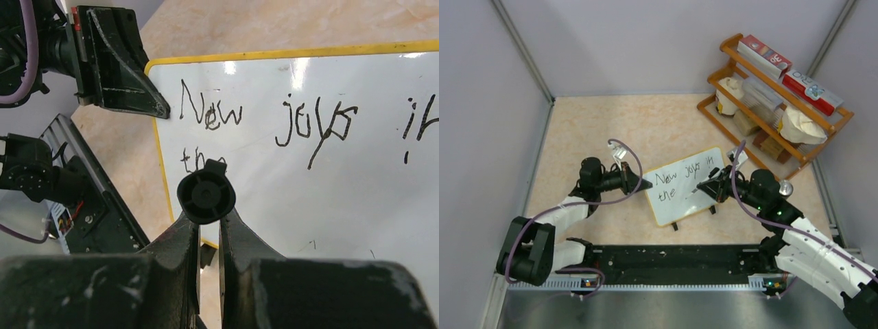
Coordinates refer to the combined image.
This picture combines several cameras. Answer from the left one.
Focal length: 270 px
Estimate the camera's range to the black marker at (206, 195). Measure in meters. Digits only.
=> 0.090
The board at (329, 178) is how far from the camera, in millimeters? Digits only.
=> 220
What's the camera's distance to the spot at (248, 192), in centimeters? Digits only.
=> 26.5
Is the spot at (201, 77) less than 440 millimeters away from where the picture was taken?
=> Yes.
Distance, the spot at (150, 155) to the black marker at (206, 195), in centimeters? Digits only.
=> 40.3
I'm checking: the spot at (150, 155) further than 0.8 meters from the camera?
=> No.
